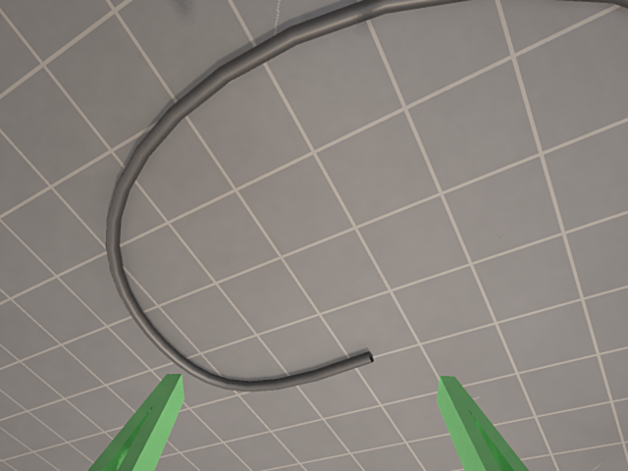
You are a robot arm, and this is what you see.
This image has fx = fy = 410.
<question>I need the actual distance from point (x=260, y=254) to point (x=511, y=362), not the on-screen one. In millimeters, please. Tell me briefly.</question>
<answer>roughly 157 millimetres</answer>
<question>Judge whether point (x=291, y=1) lies more than 340 millimetres away from the camera. (yes/no)</question>
<answer>no</answer>
<question>Which of point (x=59, y=193) and point (x=34, y=465) is at the front, depth-wise? Tell me briefly.</question>
<answer>Looks like point (x=59, y=193).</answer>
<question>What's the distance from my viewpoint to point (x=531, y=382)? In millimeters, please. Answer in a sentence.</question>
<answer>It's roughly 246 millimetres from the lens.</answer>
<question>depth check: point (x=511, y=362) vs point (x=319, y=409), which is farther
Tell me briefly.</question>
<answer>point (x=319, y=409)</answer>
